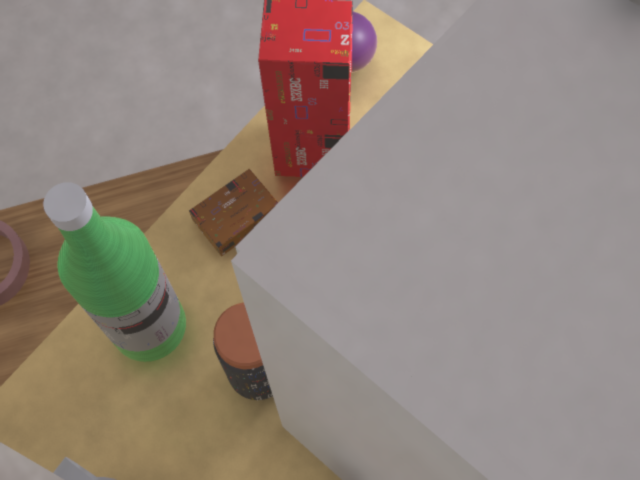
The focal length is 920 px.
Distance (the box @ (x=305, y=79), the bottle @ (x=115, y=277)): 23.6 centimeters
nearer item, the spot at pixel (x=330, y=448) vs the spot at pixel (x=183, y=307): The spot at pixel (x=330, y=448)
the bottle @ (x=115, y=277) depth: 71.5 centimeters
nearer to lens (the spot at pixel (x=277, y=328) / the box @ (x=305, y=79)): The spot at pixel (x=277, y=328)
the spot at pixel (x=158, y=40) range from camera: 200.1 centimeters
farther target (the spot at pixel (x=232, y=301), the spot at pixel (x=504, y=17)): The spot at pixel (x=232, y=301)
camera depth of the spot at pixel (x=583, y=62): 49.3 centimeters
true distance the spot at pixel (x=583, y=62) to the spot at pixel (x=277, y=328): 21.9 centimeters
